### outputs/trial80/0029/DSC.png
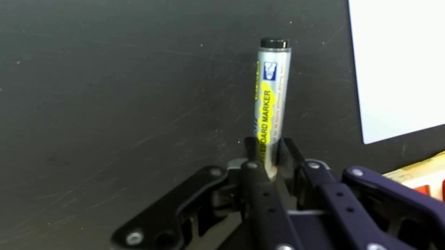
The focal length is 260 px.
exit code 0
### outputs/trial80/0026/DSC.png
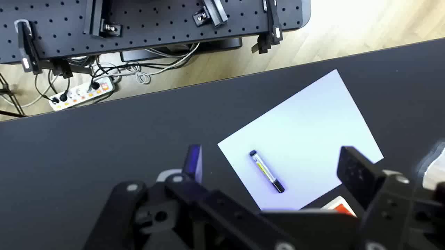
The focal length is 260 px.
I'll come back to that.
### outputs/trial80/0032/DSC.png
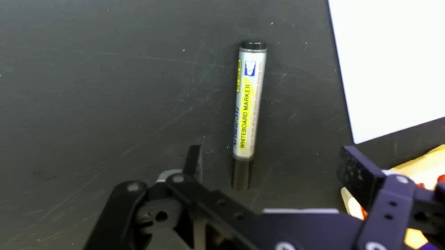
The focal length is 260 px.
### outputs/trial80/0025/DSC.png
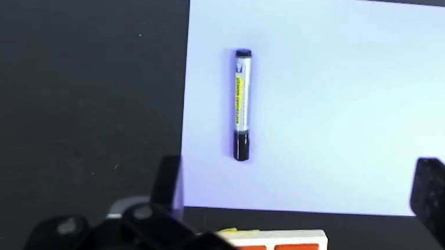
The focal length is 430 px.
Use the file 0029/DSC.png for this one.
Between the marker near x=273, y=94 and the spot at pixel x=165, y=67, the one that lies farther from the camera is the spot at pixel x=165, y=67.
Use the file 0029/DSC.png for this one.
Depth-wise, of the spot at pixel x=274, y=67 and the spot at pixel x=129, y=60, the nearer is the spot at pixel x=274, y=67.
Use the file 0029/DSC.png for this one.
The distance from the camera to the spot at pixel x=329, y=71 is 19.8 centimeters.
